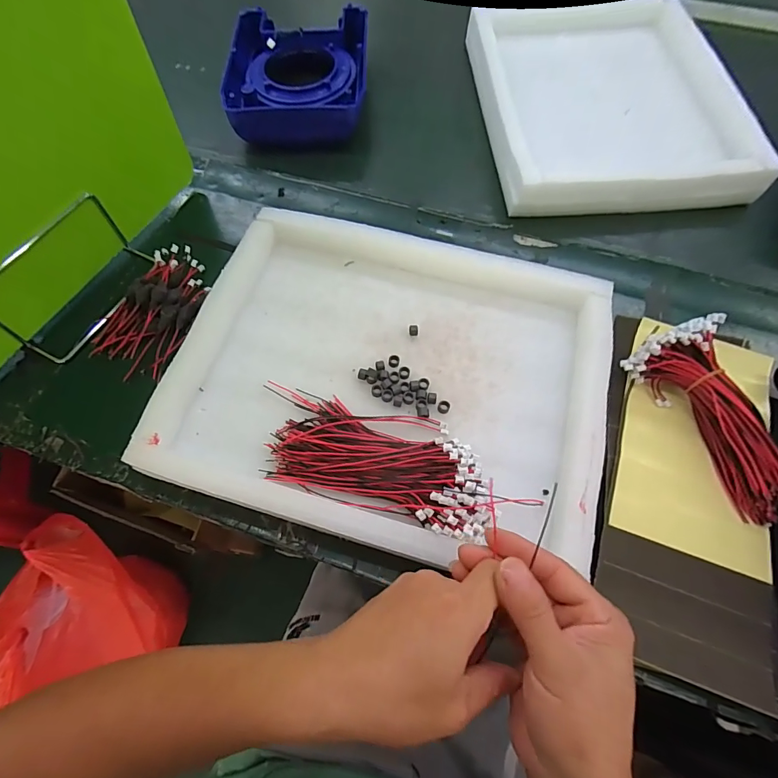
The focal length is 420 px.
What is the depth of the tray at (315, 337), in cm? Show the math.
Edges: (156, 386), (601, 486)
Real size ≈ 40.9 cm
Size in the image = √((601 − 156)² + (486 − 386)²) = 456 px
Distance = focal length × real size / size in the image = 420 × 40.9 / 456 = 37.7 cm
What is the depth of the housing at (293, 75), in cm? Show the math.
Edges: (222, 77), (367, 77)
Real size ≈ 19.1 cm
Size in the image = 367 − 222 = 145 px
Distance = focal length × real size / size in the image = 420 × 19.1 / 145 = 55.3 cm
